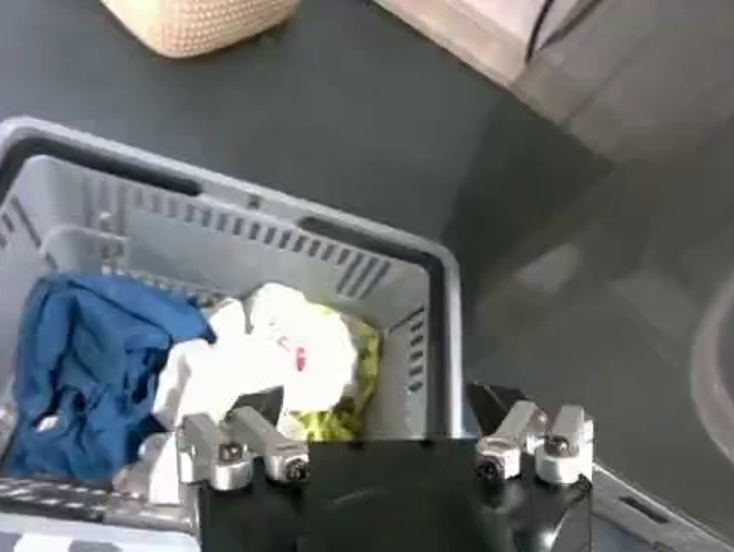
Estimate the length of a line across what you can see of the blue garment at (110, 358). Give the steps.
Actual span ≈ 20.3 cm
Endpoints: (97, 480), (120, 276)
Span in the image = sqrt((120 - 97)^2 + (480 - 276)^2) = 205 px
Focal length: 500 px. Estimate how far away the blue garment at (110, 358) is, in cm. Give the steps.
Distance from the camera = focal length * actual span / span in the image = 500 * 20.3 / 205 = 49.5 cm
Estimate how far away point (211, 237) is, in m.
0.522
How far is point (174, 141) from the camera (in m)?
0.768
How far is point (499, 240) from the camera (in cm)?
56.0
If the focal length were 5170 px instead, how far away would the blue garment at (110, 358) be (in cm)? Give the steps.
Distance from the camera = focal length * actual span / span in the image = 5170 * 20.3 / 205 = 512.0 cm
